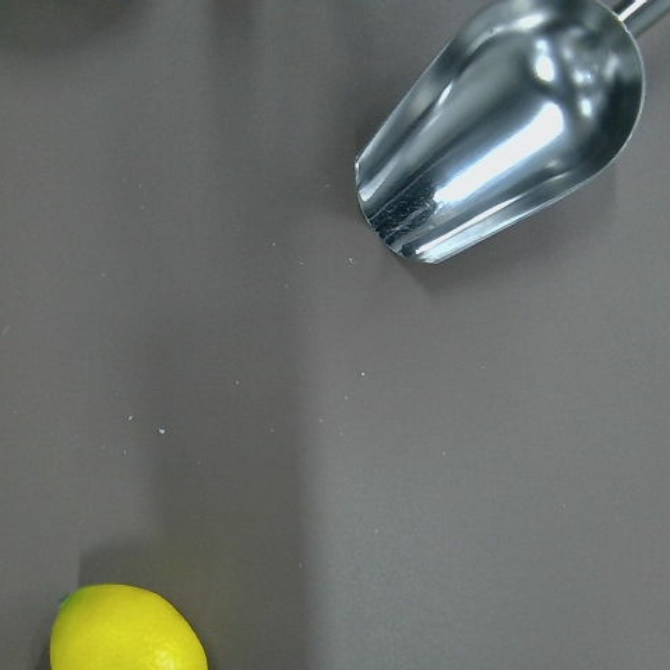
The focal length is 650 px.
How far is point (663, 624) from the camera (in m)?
0.344
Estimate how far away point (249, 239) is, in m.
0.358
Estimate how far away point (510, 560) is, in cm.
35.0
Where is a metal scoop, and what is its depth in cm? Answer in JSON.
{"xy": [524, 108], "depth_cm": 32.0}
